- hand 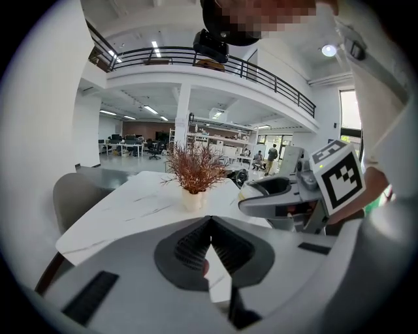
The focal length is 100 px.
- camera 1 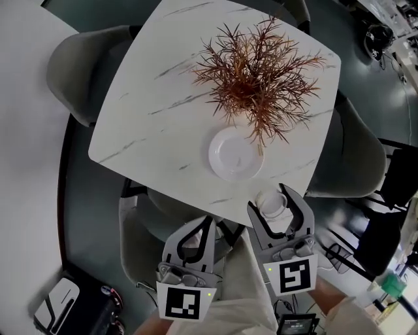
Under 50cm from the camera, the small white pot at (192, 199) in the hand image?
yes

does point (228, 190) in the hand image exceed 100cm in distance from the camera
no

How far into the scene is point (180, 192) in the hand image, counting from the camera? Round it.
Around 48cm.

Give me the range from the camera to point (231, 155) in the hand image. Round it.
Estimated at 273cm.

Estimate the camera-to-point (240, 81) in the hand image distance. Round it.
About 190cm.

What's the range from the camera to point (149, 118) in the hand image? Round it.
Its depth is about 411cm.

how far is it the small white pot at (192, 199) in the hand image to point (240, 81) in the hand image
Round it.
Best guess: 280cm.

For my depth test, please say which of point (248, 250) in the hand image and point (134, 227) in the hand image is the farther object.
I'd go with point (134, 227) in the hand image.

